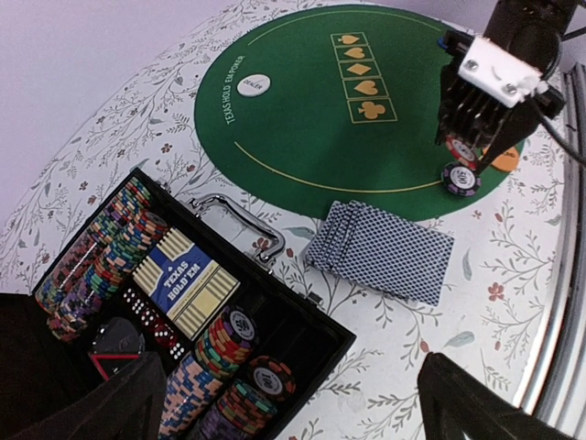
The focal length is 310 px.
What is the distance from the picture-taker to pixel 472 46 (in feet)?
0.466

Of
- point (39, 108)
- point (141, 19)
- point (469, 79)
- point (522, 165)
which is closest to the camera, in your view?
point (469, 79)

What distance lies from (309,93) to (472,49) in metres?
0.270

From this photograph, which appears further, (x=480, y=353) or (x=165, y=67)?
(x=165, y=67)

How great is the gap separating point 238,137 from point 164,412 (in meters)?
0.303

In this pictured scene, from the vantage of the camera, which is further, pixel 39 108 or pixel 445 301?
pixel 39 108

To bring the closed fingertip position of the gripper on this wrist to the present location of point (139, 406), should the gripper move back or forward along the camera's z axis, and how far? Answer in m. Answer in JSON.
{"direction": "back", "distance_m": 0.017}

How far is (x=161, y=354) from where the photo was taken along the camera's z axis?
239mm

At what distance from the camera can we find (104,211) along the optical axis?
0.292m

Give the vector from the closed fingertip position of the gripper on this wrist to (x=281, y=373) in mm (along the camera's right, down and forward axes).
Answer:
(-7, 60, 110)

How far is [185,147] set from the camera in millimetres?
379

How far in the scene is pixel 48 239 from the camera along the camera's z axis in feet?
1.139

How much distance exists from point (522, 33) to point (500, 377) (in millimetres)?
268

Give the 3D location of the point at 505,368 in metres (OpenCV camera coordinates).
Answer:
(0.186, 0.131, 0.203)

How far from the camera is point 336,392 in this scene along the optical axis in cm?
22.2

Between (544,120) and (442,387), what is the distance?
19.2 centimetres

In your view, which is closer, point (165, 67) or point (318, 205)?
point (318, 205)

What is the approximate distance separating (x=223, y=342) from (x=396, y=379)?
14.1cm

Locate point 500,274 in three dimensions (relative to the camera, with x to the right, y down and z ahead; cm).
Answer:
(19.7, 5.5, 24.4)

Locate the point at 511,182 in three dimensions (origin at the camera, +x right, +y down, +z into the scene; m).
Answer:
(0.245, -0.037, 0.286)

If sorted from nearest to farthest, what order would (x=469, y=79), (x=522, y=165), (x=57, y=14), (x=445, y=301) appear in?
(x=469, y=79) → (x=445, y=301) → (x=522, y=165) → (x=57, y=14)

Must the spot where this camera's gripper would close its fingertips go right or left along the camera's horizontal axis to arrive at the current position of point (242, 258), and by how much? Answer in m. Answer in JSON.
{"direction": "left", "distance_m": 0.041}

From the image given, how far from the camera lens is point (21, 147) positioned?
373 mm

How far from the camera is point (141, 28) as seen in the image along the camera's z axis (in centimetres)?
46.8

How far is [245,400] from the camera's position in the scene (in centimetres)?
19.0

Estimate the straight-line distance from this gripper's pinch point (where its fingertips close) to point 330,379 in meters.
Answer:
0.161

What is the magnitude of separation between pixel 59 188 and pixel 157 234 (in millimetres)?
260
